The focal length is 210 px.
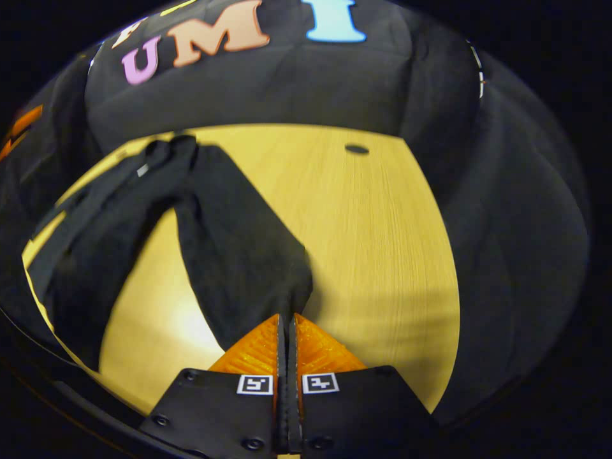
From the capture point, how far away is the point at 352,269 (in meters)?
0.24

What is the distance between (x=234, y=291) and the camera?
20.4 cm

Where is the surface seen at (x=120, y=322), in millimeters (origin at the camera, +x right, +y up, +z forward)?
(-233, -128, 159)

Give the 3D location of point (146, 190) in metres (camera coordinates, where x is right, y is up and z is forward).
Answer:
(-0.317, 0.101, 0.331)

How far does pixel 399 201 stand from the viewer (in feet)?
1.10

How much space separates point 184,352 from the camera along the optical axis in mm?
155

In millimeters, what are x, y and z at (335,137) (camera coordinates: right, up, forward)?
(83, 280, 512)

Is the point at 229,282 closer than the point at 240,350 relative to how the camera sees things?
No

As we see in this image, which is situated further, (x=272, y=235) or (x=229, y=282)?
(x=272, y=235)

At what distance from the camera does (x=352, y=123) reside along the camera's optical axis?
549 mm

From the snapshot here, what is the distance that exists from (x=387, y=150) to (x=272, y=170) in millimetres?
303

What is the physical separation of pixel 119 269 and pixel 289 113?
627mm

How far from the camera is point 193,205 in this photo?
29.2cm

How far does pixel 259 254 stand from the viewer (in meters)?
0.24

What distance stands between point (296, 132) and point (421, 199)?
0.39 m

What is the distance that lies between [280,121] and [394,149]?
35.5cm

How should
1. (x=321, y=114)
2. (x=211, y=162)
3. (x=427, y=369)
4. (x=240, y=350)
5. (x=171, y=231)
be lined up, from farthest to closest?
(x=321, y=114)
(x=211, y=162)
(x=171, y=231)
(x=427, y=369)
(x=240, y=350)

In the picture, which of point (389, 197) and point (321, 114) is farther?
point (321, 114)

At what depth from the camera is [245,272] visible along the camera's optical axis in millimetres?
222

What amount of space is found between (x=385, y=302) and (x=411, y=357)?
83mm

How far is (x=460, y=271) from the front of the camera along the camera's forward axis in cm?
66.4

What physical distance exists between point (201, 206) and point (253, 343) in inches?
10.58

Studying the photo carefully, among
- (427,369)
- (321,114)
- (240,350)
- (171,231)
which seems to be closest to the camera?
(240,350)
